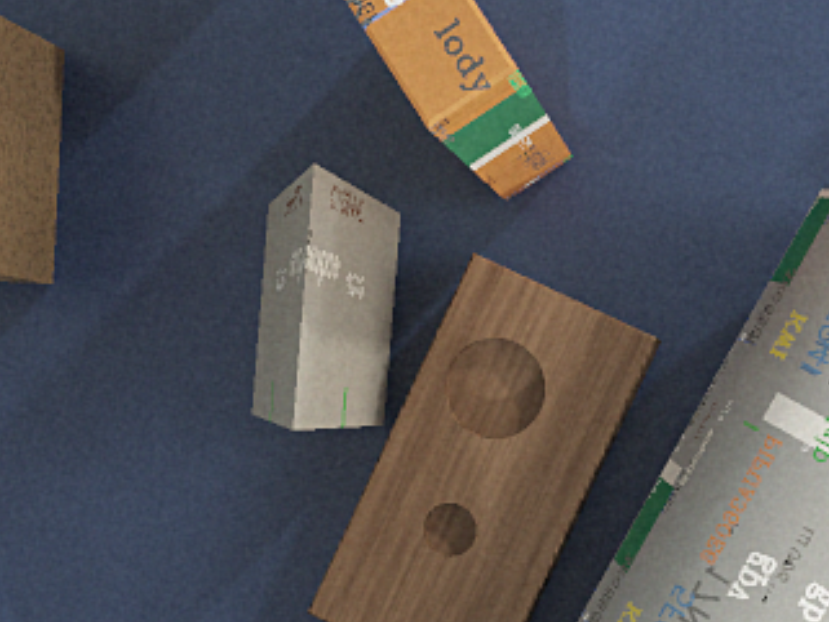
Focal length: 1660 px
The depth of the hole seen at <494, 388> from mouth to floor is 4 millimeters.
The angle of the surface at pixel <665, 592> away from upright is 53 degrees.
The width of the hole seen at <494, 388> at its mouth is 19 millimeters.
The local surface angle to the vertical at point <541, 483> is 90 degrees.
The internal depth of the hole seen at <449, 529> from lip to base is 4 millimeters.
